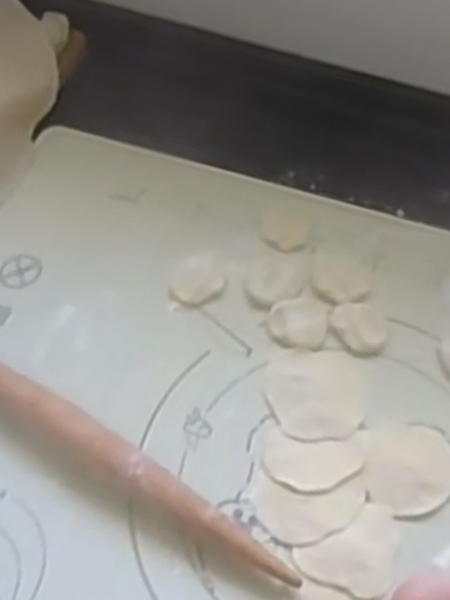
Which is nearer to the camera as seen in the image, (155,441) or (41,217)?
(155,441)

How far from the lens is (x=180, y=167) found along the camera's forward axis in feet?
2.54

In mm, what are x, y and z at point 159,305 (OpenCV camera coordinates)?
(-46, 4, 689)

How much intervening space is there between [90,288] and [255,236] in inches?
5.17

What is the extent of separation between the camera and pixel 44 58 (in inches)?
31.36

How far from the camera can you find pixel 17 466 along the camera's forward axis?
634mm

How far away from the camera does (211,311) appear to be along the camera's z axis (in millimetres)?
686

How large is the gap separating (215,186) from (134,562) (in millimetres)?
311

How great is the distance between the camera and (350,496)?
1.948 feet

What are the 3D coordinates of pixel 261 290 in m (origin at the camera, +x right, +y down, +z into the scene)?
(0.028, -0.008, 0.690)

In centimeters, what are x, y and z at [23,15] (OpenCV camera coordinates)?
(-17.2, -24.5, 80.6)

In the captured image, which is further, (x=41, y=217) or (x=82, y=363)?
(x=41, y=217)

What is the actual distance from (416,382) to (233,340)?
0.14 meters

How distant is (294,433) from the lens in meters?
0.62

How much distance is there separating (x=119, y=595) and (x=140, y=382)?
14.5 cm

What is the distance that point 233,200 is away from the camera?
748 mm

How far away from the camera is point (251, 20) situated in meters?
0.82

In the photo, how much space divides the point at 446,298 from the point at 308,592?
0.24m

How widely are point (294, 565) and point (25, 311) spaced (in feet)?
0.92

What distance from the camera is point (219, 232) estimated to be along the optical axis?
0.73 meters
